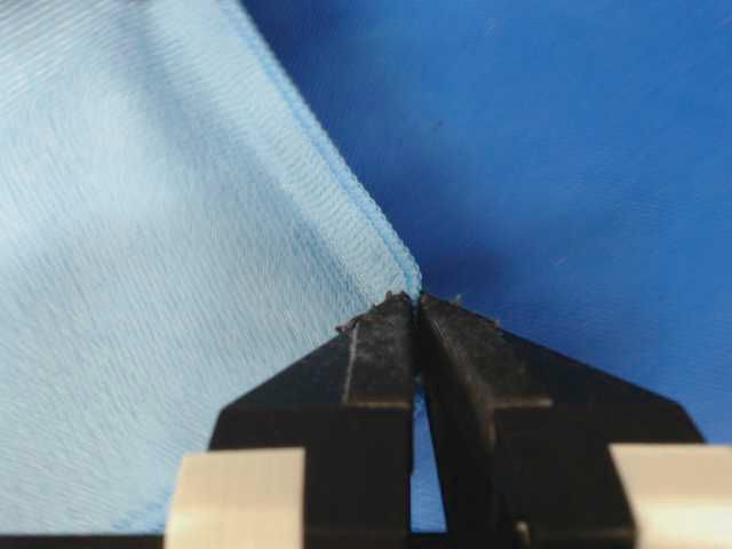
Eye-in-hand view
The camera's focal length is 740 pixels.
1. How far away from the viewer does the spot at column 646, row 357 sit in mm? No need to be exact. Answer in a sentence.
In camera coordinates, the spot at column 646, row 357 has a depth of 183 mm.
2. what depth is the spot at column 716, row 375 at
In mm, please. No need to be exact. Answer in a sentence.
In this image, the depth of the spot at column 716, row 375 is roughly 183 mm.
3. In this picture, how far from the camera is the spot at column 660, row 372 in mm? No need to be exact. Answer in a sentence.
The photo places the spot at column 660, row 372 at a depth of 184 mm.
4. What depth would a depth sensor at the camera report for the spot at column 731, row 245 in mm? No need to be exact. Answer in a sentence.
The range from the camera to the spot at column 731, row 245 is 187 mm.
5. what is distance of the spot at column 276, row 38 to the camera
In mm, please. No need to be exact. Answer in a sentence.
The spot at column 276, row 38 has a depth from the camera of 196 mm.
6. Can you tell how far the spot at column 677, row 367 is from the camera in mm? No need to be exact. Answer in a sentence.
From the lens, the spot at column 677, row 367 is about 183 mm away.
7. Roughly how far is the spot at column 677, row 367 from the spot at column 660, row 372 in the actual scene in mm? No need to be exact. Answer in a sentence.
distance from the spot at column 677, row 367 to the spot at column 660, row 372 is roughly 4 mm
